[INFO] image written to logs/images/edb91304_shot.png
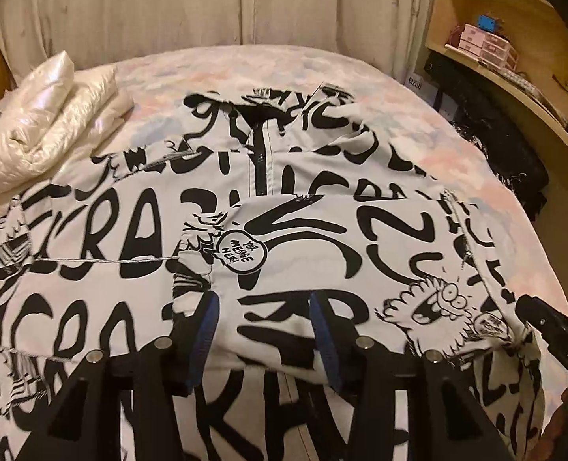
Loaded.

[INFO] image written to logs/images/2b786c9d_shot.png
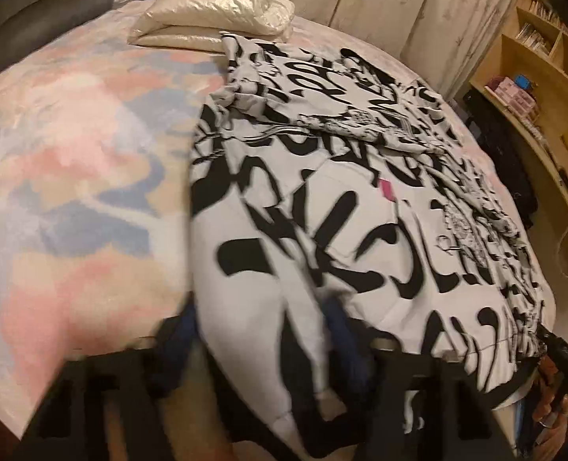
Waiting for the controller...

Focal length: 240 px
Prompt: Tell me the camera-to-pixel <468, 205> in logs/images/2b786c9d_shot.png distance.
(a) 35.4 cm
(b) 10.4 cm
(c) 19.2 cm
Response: a

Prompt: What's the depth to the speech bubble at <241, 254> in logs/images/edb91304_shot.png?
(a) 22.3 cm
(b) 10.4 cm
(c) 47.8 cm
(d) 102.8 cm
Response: a

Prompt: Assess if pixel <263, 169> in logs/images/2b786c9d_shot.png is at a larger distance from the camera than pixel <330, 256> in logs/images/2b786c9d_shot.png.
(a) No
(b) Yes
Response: b

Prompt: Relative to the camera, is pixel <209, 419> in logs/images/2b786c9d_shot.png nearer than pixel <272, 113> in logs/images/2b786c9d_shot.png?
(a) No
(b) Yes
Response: b

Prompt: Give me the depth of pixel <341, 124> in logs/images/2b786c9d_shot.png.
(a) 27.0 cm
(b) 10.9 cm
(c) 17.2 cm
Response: a

